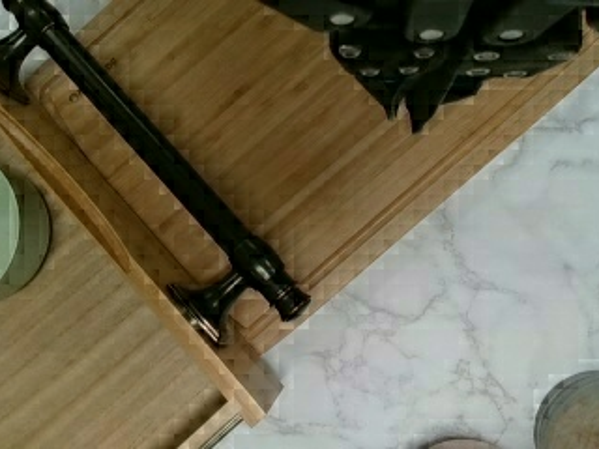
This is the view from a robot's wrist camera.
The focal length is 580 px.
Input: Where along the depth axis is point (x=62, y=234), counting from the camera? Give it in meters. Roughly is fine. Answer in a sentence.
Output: In this image, the depth of point (x=62, y=234) is roughly 0.45 m.
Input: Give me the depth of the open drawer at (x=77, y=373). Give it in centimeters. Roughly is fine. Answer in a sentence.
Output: Relative to the camera, the open drawer at (x=77, y=373) sits at a depth of 45 cm.
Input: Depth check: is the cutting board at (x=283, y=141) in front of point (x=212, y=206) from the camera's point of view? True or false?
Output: False.
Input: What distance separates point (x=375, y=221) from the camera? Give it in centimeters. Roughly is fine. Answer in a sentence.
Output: The distance between the lens and point (x=375, y=221) is 45 cm.
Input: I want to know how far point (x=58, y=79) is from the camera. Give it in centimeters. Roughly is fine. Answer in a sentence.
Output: The estimated depth of point (x=58, y=79) from the camera is 47 cm.
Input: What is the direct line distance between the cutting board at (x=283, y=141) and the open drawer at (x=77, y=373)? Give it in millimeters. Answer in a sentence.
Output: The real-world distance between the cutting board at (x=283, y=141) and the open drawer at (x=77, y=373) is approximately 241 mm.
